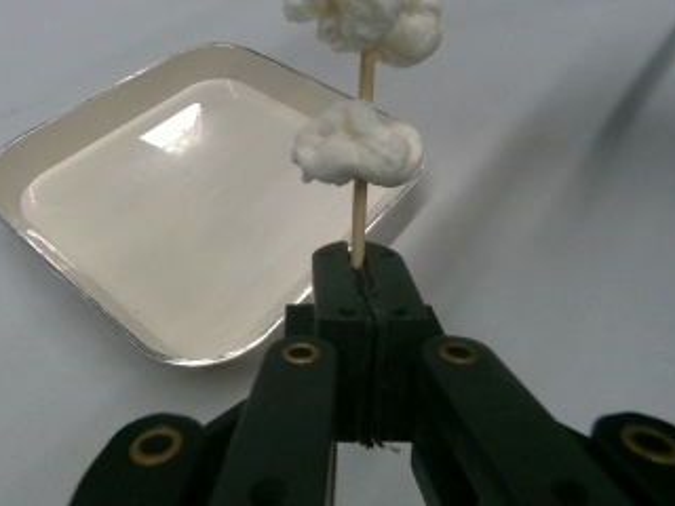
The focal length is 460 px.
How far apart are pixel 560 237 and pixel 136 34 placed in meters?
0.275

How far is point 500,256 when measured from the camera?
0.198 metres

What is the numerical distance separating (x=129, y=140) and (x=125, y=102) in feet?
0.068

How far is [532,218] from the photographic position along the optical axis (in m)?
0.212

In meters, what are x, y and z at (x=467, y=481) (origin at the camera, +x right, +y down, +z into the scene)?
(0.018, 0.031, 0.063)

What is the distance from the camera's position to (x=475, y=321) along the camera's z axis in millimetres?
178

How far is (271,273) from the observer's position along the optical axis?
0.595 feet

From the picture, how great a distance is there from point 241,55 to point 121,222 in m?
0.118

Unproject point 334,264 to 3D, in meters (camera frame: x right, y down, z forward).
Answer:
(-0.001, 0.003, 0.102)

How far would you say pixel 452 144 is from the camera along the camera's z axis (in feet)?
0.787

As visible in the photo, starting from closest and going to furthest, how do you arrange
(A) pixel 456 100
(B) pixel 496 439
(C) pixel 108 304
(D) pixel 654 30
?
(B) pixel 496 439 → (C) pixel 108 304 → (A) pixel 456 100 → (D) pixel 654 30

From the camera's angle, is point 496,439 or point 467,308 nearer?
point 496,439

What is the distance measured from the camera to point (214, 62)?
25.0cm

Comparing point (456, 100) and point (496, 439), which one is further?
point (456, 100)

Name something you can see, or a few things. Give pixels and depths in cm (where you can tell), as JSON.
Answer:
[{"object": "tray", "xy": [58, 148], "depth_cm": 20.5}, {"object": "skewer", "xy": [361, 195]}]

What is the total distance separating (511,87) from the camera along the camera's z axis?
0.274 metres

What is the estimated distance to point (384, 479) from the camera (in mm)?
141

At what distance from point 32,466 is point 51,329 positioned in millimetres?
48
